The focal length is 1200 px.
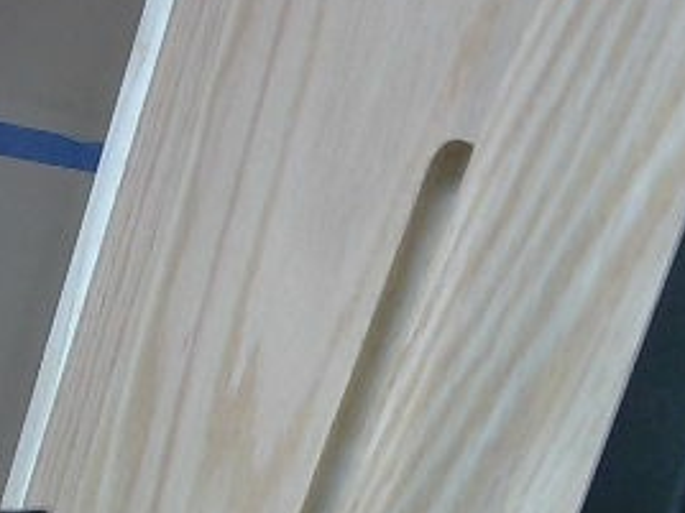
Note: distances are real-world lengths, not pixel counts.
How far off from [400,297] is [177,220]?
9.5cm

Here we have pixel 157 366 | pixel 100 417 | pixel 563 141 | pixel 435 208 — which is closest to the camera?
pixel 563 141

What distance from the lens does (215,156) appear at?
31.1 centimetres

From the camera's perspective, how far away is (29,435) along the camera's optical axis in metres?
0.381

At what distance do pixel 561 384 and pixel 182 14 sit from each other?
0.598 feet

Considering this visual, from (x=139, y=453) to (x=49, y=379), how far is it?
65 mm

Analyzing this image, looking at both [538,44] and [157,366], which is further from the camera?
[157,366]

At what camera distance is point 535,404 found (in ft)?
0.664

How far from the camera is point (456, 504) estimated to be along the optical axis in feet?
0.702

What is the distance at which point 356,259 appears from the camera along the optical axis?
256mm

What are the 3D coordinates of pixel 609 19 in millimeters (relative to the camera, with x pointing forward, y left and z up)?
(200, -44, 40)

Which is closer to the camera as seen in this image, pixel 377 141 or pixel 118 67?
pixel 377 141

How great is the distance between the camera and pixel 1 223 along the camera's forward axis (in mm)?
356

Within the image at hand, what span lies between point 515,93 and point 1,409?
230 millimetres

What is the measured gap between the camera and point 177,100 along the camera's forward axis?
0.332m

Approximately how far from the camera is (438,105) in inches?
9.46

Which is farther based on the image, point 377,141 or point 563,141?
point 377,141

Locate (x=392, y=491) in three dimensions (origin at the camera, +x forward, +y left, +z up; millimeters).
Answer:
(227, -9, -45)

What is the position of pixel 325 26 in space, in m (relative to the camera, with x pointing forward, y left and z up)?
(0.276, 0.004, 0.053)

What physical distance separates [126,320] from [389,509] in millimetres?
136

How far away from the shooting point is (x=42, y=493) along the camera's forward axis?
1.209 feet

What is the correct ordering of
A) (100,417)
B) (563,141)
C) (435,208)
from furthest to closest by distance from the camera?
(100,417)
(435,208)
(563,141)

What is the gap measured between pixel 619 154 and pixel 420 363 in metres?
0.057
